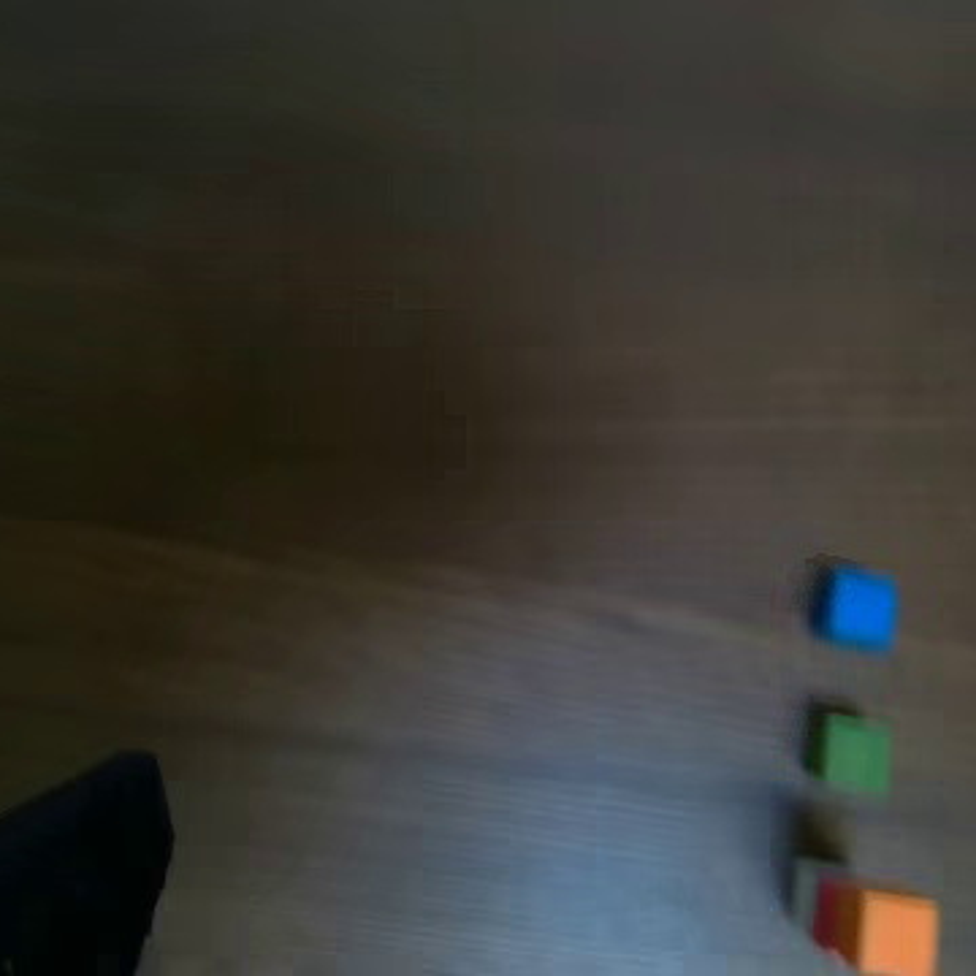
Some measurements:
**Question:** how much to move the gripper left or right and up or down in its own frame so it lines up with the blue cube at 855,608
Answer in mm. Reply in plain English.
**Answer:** The sideways and vertical offset from the gripper's axis to the blue cube at 855,608 is 105 millimeters right and 144 millimeters down.

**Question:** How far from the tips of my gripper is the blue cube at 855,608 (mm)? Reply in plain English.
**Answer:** The gap from the gripper tips to the blue cube at 855,608 is around 312 millimeters.

